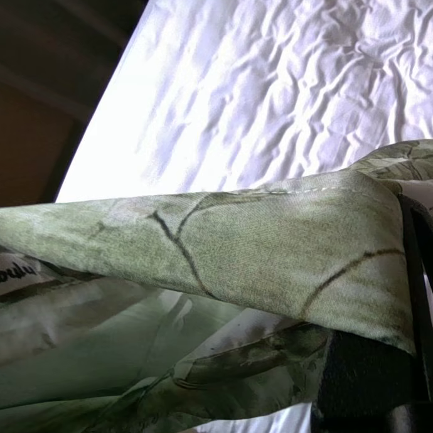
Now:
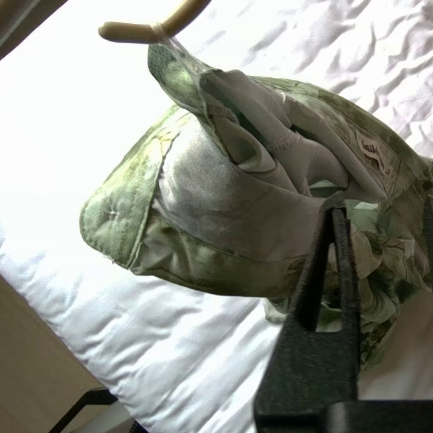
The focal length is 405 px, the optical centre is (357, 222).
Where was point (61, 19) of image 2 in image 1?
[73, 167]
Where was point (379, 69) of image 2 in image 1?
[307, 102]
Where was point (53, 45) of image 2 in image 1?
[74, 188]
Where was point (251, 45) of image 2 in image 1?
[203, 128]
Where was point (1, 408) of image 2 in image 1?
out of view
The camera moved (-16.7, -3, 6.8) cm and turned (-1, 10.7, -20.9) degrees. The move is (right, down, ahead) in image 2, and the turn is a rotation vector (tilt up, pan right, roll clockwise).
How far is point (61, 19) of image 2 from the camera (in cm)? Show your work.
In image 1: (73, 167)
Lens distortion: small
Corrected for the turn = (73, 167) rotated by (1, -10.7, 20.9) degrees = (-9, 21)
Disparity in x = -9 − 61 = -70 px
Pixels from centre = -9 − 357 = -366 px
Depth = (focal length × move right − pixels from centre × move ahead) ÷ disparity = (405 × (-16.7) − (-366) × 6.8) ÷ (-70) = (-6763.5 − (-2488.8)) ÷ (-70) = -4274.7 ÷ (-70) = 61.1 cm
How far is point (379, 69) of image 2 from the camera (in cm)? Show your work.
In image 1: (307, 102)
Lens distortion: small
Corrected for the turn = (307, 102) rotated by (1, -10.7, 20.9) degrees = (279, 66)
Disparity in x = 279 − 379 = -100 px
Pixels from centre = 279 − 357 = -78 px
Depth = (focal length × move right − pixels from centre × move ahead) ÷ disparity = (405 × (-16.7) − (-78) × 6.8) ÷ (-100) = (-6763.5 − (-530.4)) ÷ (-100) = -6233.1 ÷ (-100) = 62.3 cm
